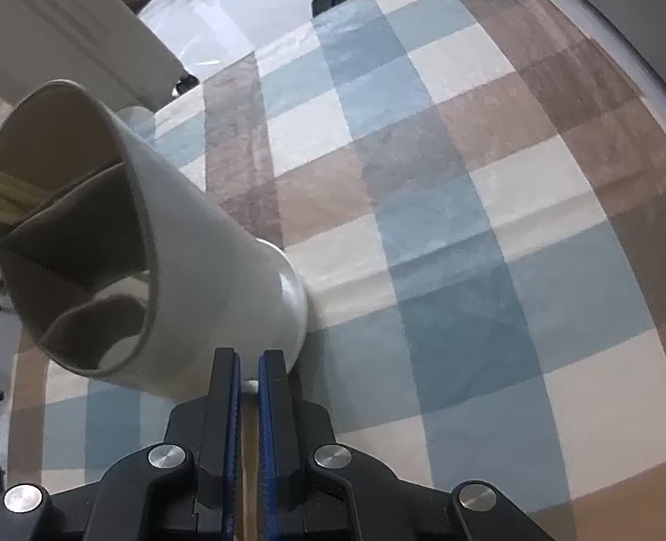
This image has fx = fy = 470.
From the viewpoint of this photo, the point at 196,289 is 18.9 cm away.
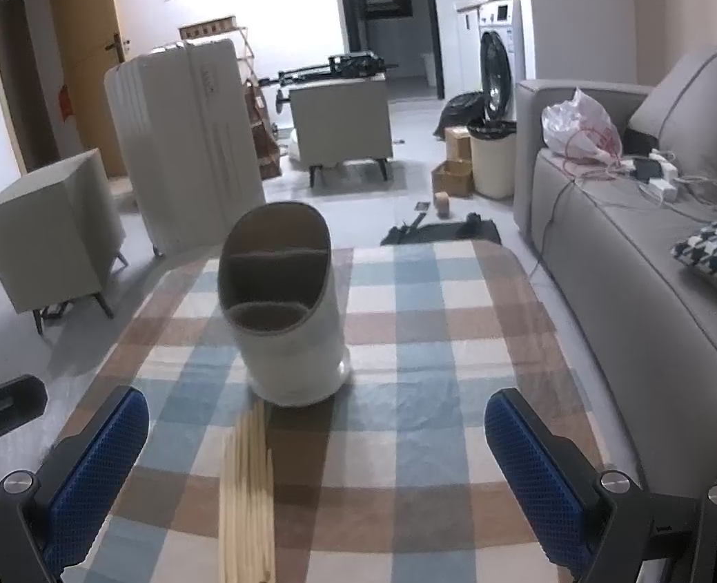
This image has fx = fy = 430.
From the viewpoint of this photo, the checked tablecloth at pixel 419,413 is 40.4 cm away.
